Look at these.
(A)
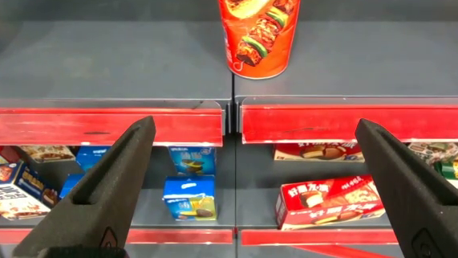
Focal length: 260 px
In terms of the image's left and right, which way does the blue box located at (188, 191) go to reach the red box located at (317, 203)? right
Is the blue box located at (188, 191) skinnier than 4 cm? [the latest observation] no
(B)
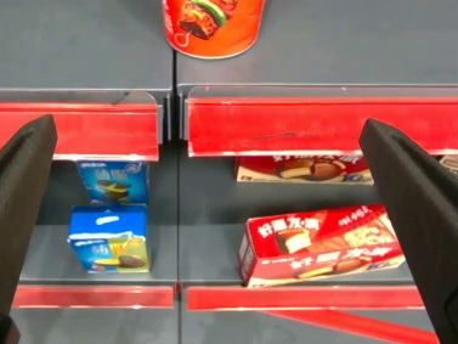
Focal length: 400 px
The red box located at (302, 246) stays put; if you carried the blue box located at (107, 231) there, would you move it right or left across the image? right
